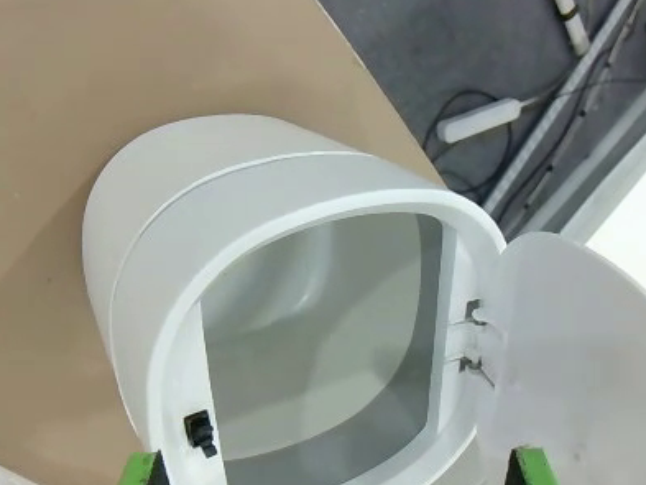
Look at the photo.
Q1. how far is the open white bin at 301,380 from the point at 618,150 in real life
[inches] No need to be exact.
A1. 72

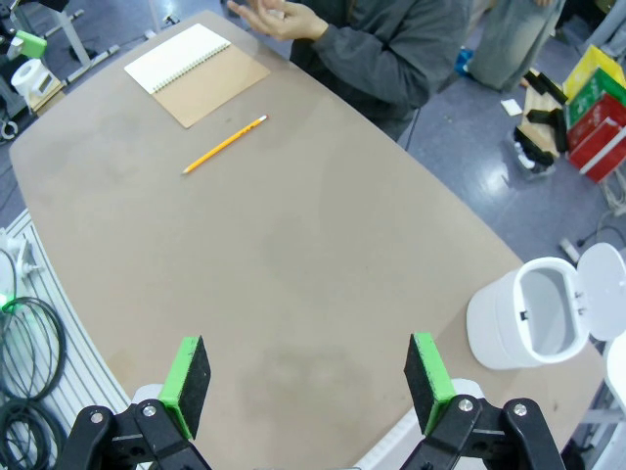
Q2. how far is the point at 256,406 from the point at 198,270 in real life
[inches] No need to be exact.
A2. 8

